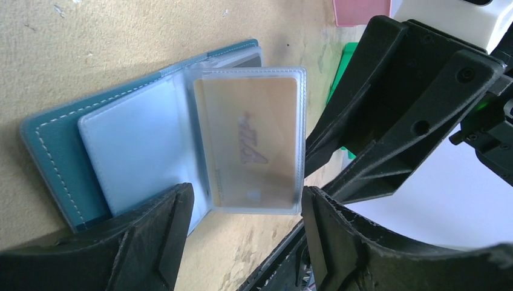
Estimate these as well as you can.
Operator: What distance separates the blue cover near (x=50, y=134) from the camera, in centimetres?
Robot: about 8.5 cm
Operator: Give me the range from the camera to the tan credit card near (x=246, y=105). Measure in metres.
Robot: about 0.132 m
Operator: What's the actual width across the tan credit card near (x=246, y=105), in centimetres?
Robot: about 5.1 cm
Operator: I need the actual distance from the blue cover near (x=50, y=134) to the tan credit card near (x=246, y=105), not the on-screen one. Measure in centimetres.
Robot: about 8.0 cm
